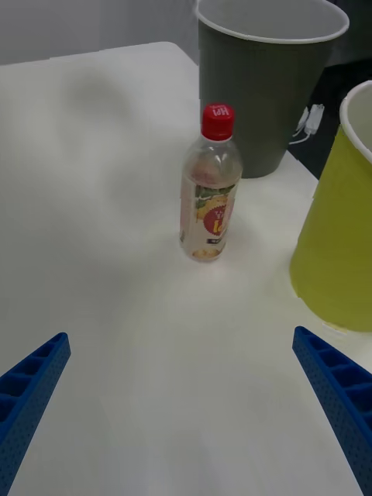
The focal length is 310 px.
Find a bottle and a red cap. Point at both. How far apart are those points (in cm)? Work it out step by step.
Bottle: at (211, 174), depth ≈ 31.7 cm
Red cap: at (216, 121), depth ≈ 28.2 cm
Offset in the image plane ≈ 4.1 cm
Depth offset = 31.7 − 28.2 = 3.5 cm
Straight-line distance = √(offset in the image plane² + depth offset²) = √(4.1² + 3.5²) = 5.4 cm
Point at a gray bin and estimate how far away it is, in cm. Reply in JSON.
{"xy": [269, 64], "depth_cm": 37.6}
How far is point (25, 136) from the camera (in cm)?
60.2
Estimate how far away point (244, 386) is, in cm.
34.1
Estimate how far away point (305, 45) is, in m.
0.356
